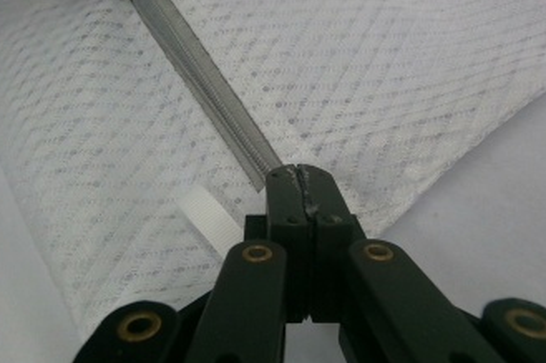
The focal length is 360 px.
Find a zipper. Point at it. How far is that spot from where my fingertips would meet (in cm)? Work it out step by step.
Where the fingertips would meet: at (303, 206), depth ~ 11.2 cm
Zipper: at (168, 27), depth ~ 14.1 cm
Forward = object depth - fingertip depth = 14.1 - 11.2 = 2.9 cm
Right of the fingertips ~ -5.1 cm
Down from the fingertips ~ -6.9 cm
Distance = sqrt(forward**2 + right**2 + down**2) = sqrt(2.9**2 + (-5.1)**2 + (-6.9)**2) = 9.1 cm
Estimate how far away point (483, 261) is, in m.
0.10
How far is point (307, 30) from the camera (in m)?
0.14
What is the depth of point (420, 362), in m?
0.05
